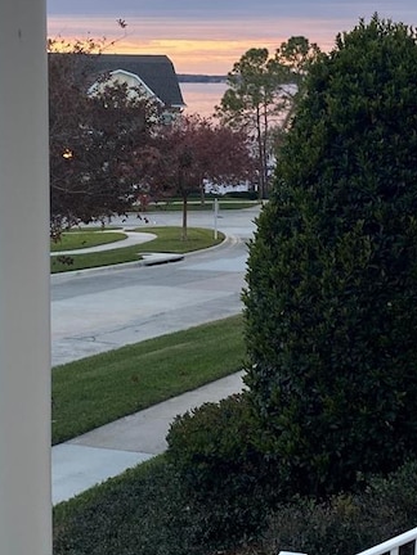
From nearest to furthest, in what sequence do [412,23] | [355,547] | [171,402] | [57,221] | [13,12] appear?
[13,12]
[355,547]
[412,23]
[171,402]
[57,221]

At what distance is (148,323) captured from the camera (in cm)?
1285

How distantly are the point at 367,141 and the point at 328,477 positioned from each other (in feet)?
5.20

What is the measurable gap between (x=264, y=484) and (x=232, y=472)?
0.17m

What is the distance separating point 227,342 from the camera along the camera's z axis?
1113 cm

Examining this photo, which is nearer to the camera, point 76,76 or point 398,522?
point 398,522

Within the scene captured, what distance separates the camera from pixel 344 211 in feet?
15.7

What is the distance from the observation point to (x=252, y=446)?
16.4 ft

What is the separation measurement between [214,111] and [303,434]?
46.7ft

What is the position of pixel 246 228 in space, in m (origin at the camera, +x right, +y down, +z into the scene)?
(0.97, -1.27, 26.13)

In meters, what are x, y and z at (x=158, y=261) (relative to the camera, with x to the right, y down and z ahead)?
(-0.97, -0.32, 20.08)

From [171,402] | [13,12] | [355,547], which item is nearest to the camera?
[13,12]

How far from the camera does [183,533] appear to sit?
15.6 feet

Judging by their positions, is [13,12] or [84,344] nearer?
[13,12]

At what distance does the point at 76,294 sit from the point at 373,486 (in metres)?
11.2

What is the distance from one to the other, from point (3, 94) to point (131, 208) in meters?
9.28

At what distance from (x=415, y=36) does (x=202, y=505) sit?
2.57m

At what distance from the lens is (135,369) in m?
9.67

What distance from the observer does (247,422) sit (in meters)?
5.03

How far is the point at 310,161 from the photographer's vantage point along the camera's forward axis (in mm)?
4834

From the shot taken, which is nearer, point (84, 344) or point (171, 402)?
point (171, 402)

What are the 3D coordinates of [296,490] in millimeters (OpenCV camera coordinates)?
(422, 1014, 4948)

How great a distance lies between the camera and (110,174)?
1012cm
